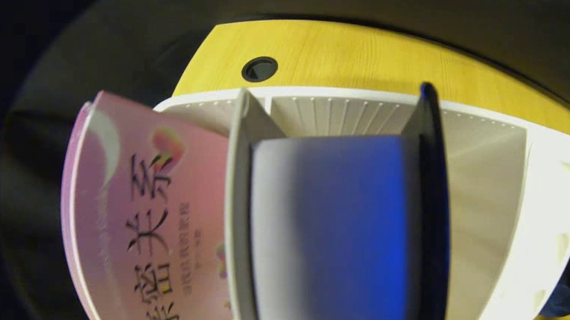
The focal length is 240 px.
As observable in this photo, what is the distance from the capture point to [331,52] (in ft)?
1.054

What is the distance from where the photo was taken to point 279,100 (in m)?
0.126

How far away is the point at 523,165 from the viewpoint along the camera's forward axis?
103mm

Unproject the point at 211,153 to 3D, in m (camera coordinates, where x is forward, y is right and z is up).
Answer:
(0.152, -0.048, 0.006)

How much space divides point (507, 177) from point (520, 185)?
0.055ft

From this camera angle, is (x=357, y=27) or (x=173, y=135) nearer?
(x=173, y=135)

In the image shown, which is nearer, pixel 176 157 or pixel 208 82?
pixel 176 157

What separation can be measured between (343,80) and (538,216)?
0.290 metres

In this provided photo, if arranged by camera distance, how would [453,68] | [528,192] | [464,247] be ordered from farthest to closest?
[453,68] > [464,247] > [528,192]

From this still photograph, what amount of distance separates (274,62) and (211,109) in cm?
23.6

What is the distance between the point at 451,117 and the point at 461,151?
9.0 cm

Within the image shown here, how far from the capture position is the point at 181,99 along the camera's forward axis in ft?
0.421

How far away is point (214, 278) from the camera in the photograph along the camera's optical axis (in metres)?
0.146

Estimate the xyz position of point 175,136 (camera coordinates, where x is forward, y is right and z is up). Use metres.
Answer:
(0.122, -0.061, 0.017)

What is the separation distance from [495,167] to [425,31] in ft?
1.001

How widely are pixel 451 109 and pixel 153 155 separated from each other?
16.3 cm

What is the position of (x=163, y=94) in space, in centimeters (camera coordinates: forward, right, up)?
(46.8, -27.8, 17.2)

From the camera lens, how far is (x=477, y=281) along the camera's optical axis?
4.84 inches

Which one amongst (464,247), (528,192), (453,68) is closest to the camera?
(528,192)

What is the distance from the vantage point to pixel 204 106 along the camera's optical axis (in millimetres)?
132

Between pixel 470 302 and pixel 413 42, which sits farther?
pixel 413 42

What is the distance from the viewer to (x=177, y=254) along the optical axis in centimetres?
11.9

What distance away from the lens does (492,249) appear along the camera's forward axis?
4.66 inches
